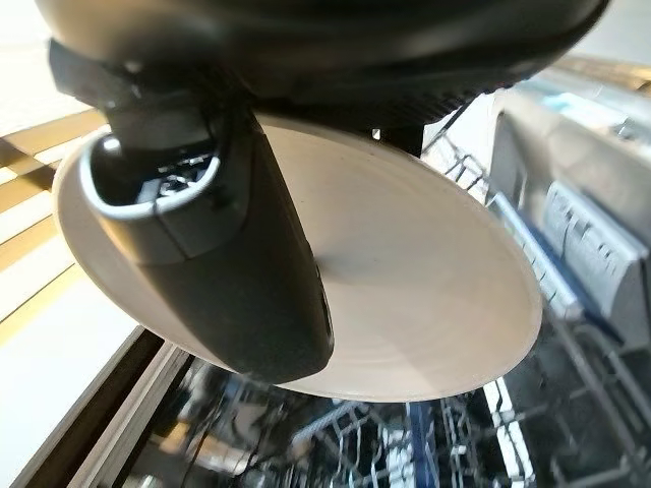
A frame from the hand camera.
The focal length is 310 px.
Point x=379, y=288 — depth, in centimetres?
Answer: 14.8 centimetres
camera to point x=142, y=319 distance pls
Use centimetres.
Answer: 17.8 centimetres
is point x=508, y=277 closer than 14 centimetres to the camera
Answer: Yes
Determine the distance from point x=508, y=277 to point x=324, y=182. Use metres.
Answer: 0.070 metres
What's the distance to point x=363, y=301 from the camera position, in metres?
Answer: 0.159 metres
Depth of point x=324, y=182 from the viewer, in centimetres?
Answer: 10.2 centimetres
